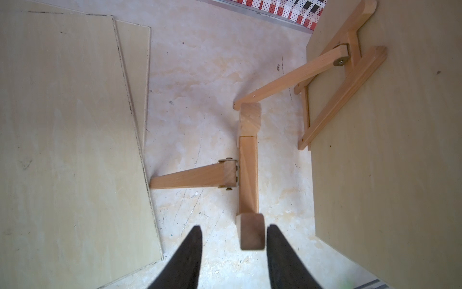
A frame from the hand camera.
In the photo, the easel is found to the right of the gripper.
To line up with the wooden board at (79, 236), the gripper must shift left.
Aligning the fingers with the wooden board at (79, 236), as seen in the wrist camera, takes a vertical move of 14.5 cm down.
The wooden board at (79, 236) is at a depth of 25.0 cm.
